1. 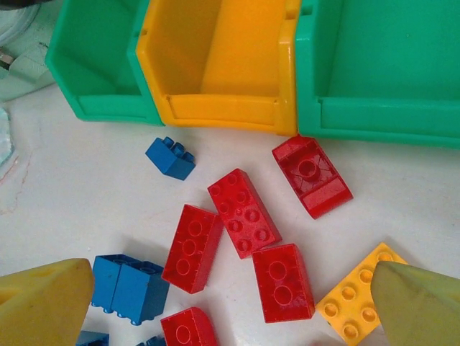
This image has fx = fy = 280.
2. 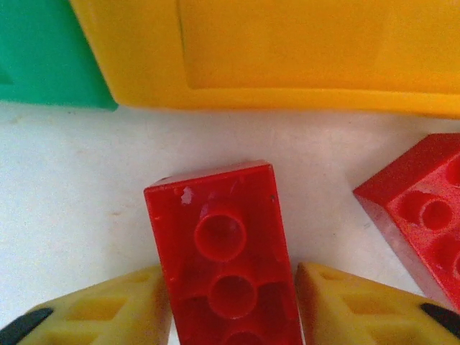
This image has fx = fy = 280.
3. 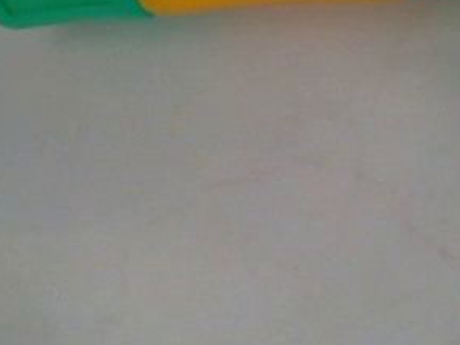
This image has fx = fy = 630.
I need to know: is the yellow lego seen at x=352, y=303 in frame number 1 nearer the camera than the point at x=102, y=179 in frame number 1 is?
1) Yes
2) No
1) Yes
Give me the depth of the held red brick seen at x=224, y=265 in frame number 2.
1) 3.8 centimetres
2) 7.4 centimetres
2) 7.4 centimetres
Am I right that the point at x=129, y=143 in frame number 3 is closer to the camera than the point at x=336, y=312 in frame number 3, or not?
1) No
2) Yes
1) No
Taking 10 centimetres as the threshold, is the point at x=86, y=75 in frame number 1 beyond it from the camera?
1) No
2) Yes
2) Yes
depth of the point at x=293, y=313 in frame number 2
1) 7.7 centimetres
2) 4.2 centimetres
1) 7.7 centimetres
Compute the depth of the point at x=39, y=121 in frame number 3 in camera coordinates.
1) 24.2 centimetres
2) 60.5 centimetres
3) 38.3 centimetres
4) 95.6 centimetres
3) 38.3 centimetres
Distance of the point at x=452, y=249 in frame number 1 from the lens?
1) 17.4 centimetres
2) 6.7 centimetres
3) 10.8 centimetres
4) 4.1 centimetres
1) 17.4 centimetres
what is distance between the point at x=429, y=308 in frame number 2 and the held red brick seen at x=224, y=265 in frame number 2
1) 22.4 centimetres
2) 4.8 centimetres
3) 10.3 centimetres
2) 4.8 centimetres
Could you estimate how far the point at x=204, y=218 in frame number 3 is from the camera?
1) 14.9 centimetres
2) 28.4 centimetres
2) 28.4 centimetres
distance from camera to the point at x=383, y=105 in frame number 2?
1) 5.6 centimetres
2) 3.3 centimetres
1) 5.6 centimetres
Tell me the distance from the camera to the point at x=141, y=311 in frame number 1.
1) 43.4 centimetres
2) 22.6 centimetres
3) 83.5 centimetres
2) 22.6 centimetres
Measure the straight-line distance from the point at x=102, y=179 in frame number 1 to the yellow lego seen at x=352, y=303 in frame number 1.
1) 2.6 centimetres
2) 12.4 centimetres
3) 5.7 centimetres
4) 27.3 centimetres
4) 27.3 centimetres
